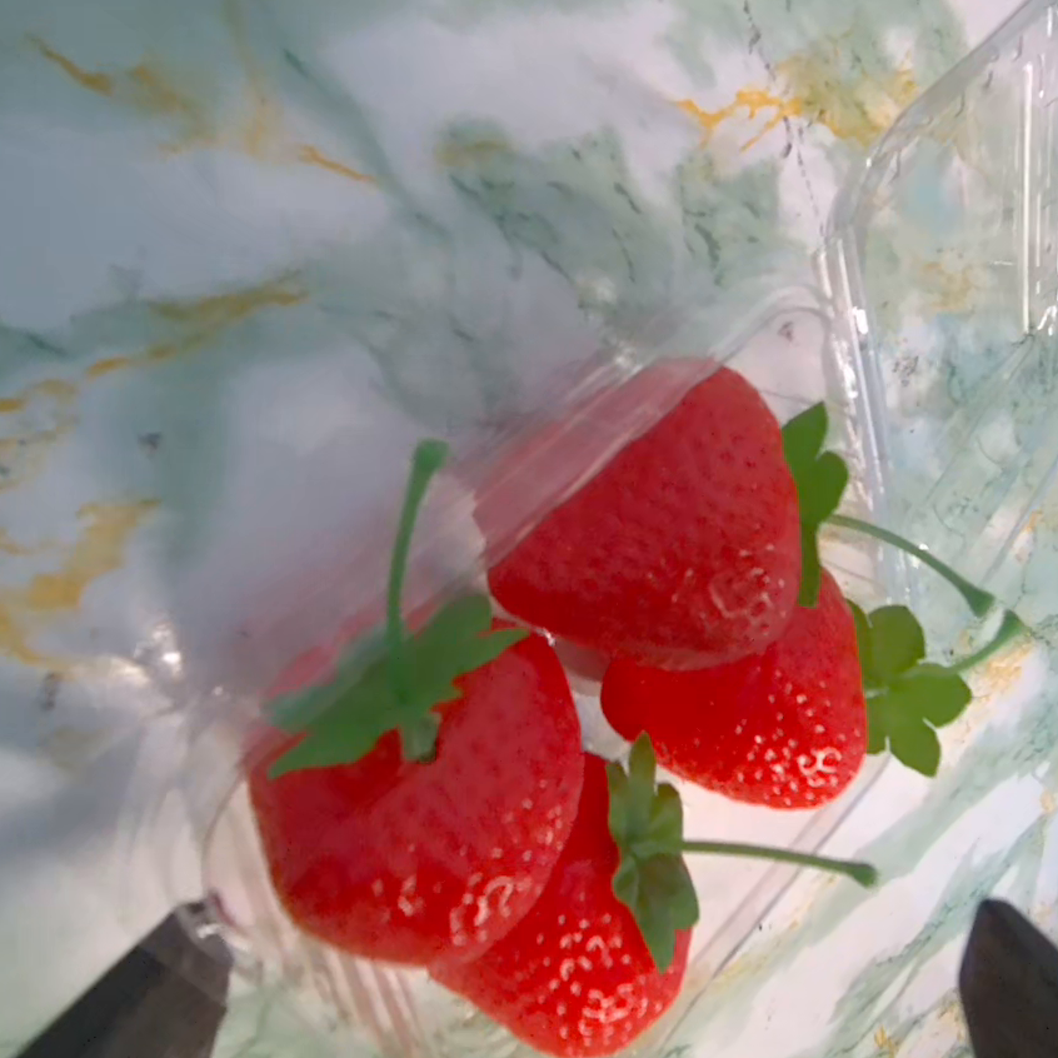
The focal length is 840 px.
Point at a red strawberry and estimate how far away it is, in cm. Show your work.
Position in the image: (757, 727)
Edge pixels: (659, 756), (862, 674)
Span in pixels = √((862 - 659)² + (756 - 674)²) = 219 px
Actual span ≈ 3.5 cm
Distance from the camera = focal length × actual span / span in pixels = 840 × 3.5 / 219 = 13.4 cm
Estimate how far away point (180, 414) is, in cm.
9.6
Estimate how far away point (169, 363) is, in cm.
9.4
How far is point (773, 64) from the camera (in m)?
0.132
